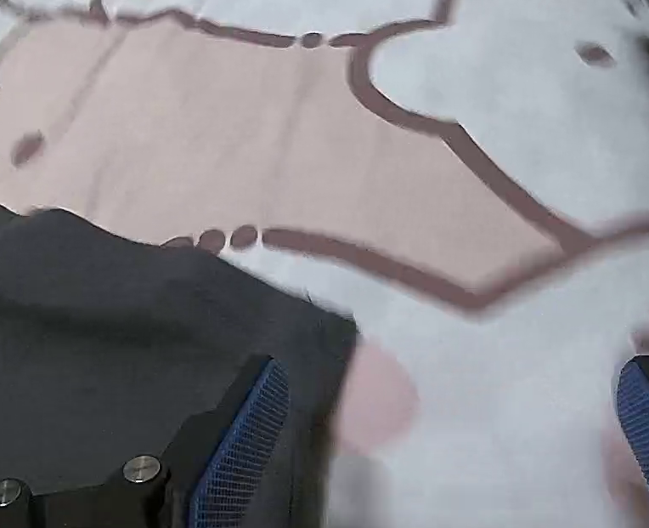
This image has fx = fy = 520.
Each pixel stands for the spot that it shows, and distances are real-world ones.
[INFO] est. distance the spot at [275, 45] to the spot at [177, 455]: 23 cm
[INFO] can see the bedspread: YES
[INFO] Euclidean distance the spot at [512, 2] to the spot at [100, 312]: 27 cm
